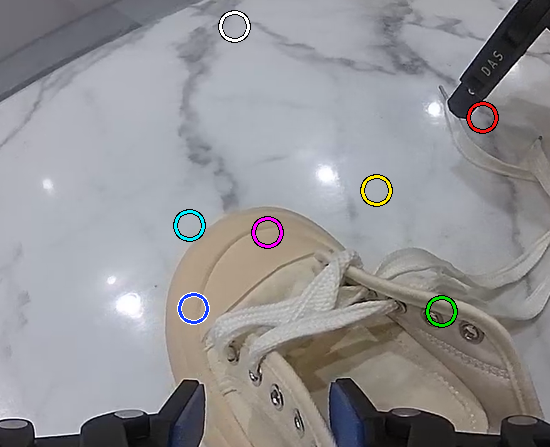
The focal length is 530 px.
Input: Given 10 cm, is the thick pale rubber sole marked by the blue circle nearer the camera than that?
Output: No
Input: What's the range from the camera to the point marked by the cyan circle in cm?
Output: 33.2
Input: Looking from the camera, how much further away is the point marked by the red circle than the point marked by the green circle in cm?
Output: 19.9
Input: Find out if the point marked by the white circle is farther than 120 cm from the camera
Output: No
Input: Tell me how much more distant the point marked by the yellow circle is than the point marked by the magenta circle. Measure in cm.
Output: 9.5
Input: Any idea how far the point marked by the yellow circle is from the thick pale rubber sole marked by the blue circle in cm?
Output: 16.1
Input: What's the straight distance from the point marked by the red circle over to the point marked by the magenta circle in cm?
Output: 22.8
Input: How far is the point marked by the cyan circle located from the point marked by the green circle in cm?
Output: 19.1
